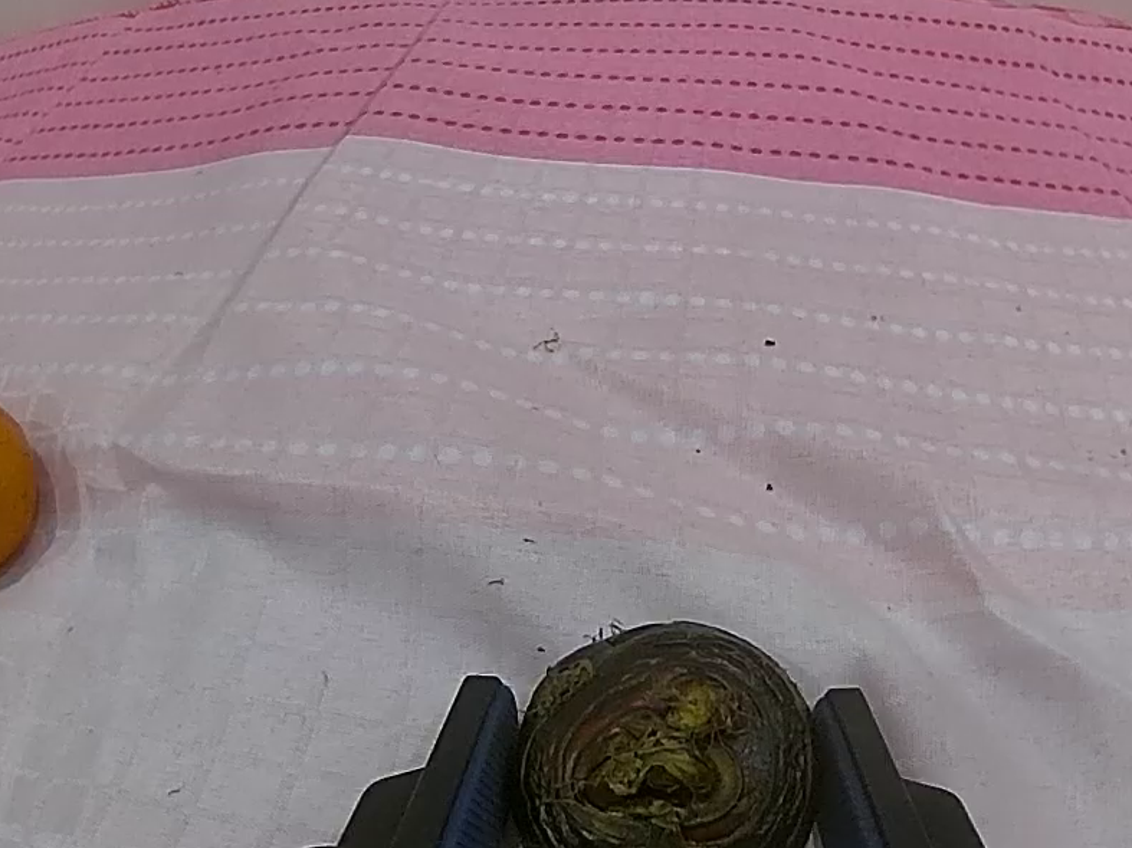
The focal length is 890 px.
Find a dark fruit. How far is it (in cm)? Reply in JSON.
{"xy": [666, 748], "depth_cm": 9.8}
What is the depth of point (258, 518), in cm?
14.5
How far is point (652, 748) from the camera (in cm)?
9.9
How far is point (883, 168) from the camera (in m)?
0.229
